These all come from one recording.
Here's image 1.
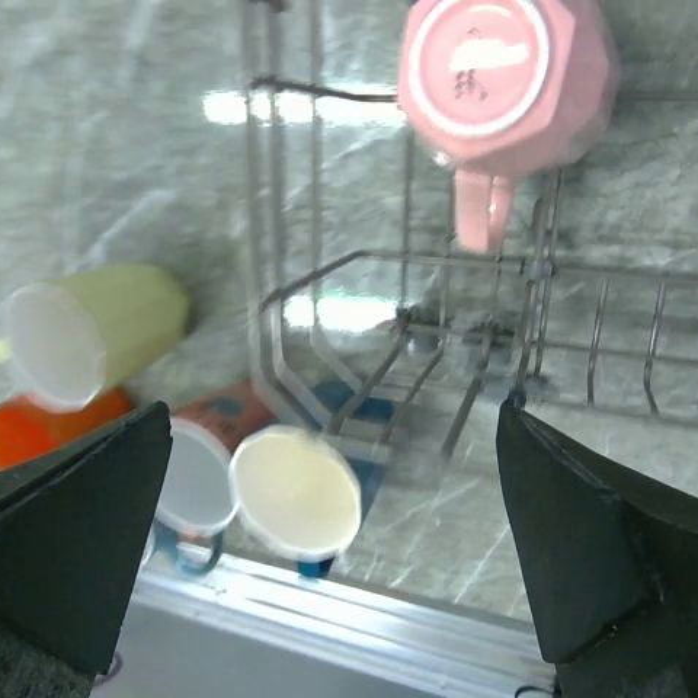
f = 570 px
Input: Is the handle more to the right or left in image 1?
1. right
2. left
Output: 1
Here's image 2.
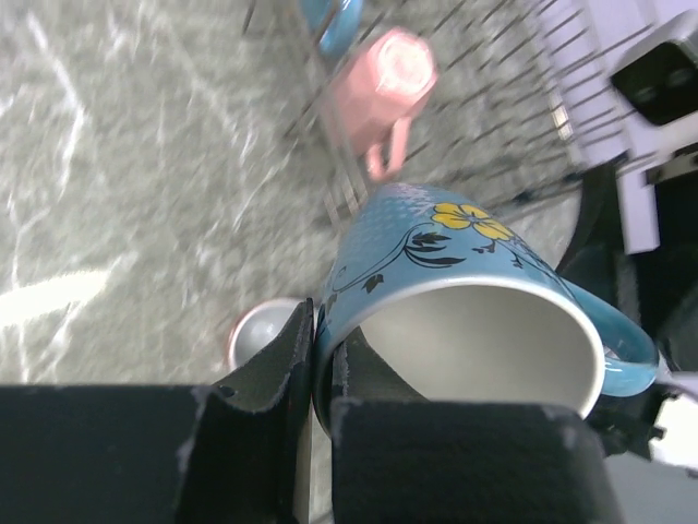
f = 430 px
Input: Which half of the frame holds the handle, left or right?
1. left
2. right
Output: 2
